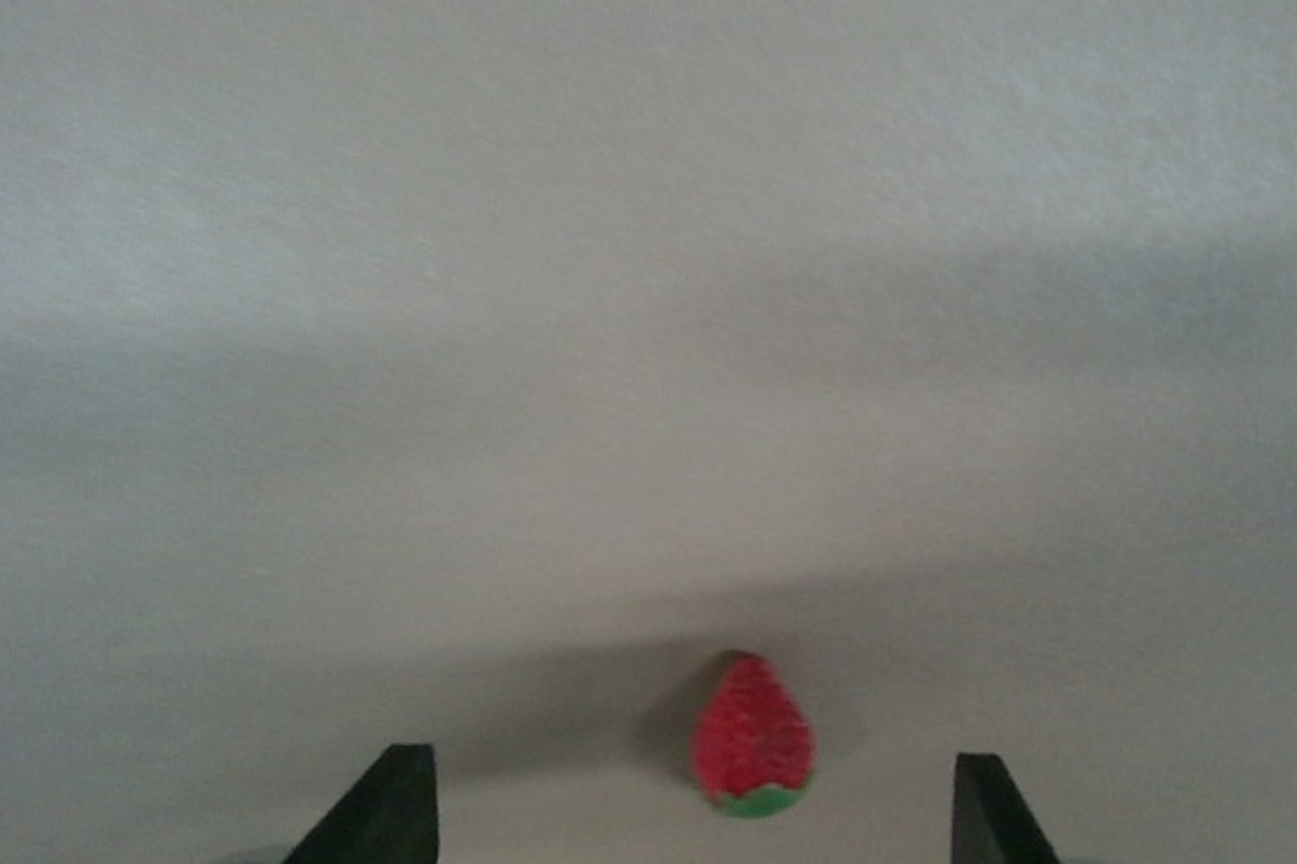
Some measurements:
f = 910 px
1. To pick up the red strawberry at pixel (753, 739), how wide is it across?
27 mm
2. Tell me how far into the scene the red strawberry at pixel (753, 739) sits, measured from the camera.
204 mm
